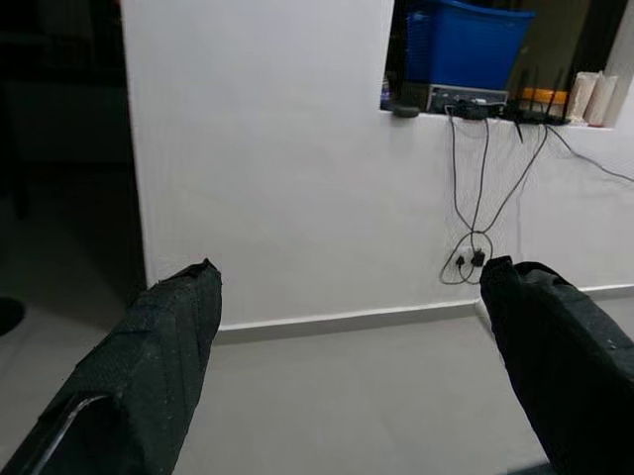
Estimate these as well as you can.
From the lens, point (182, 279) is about 3 inches away.
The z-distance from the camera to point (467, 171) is 54 inches.
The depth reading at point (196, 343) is 3 inches.
